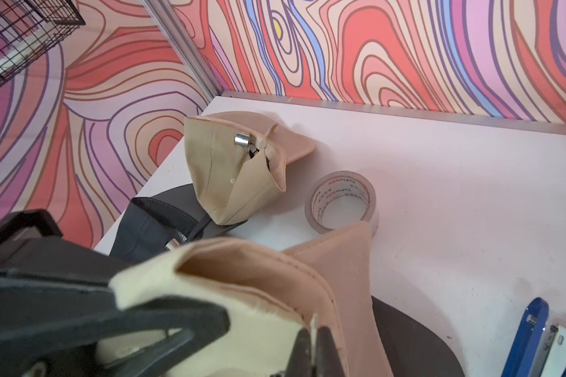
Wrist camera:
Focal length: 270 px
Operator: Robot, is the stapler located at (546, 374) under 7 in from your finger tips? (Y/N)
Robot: N
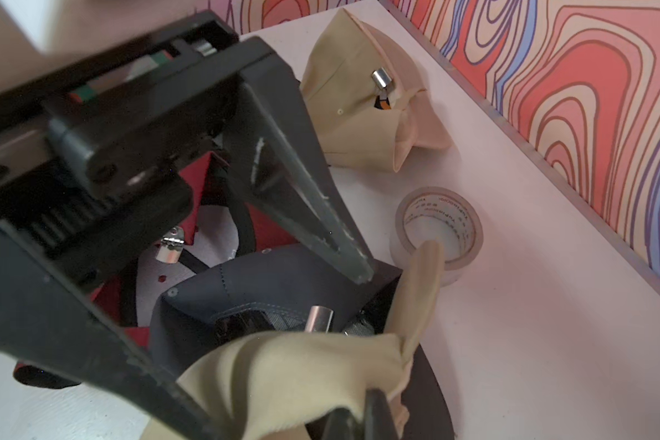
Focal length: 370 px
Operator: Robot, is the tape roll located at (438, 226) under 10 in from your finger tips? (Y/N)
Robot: N
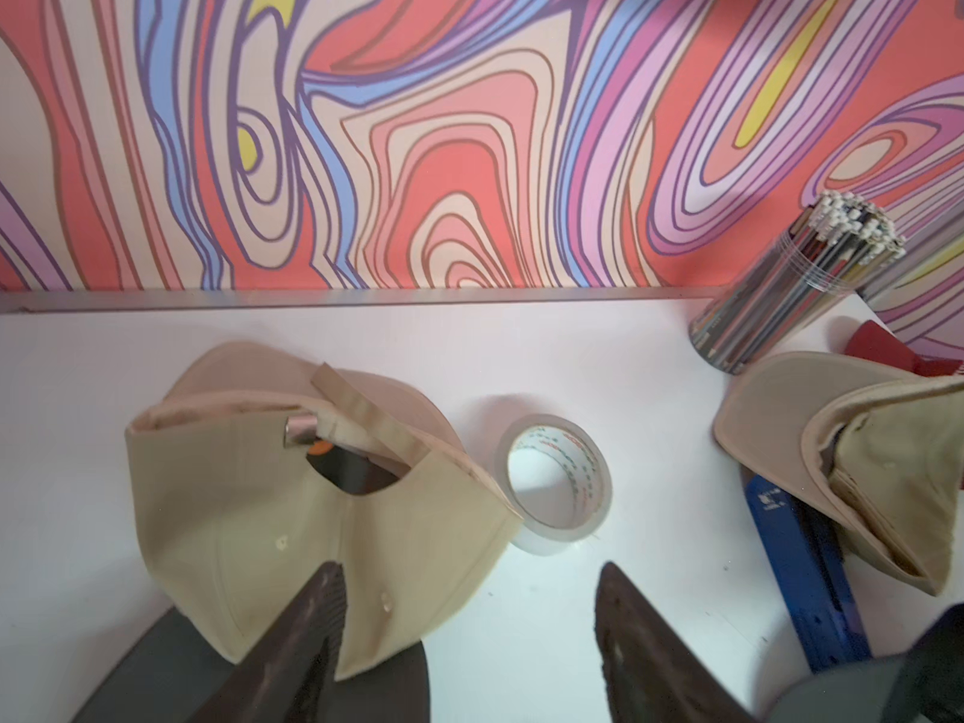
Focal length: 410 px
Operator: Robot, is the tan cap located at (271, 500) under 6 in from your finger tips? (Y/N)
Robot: N
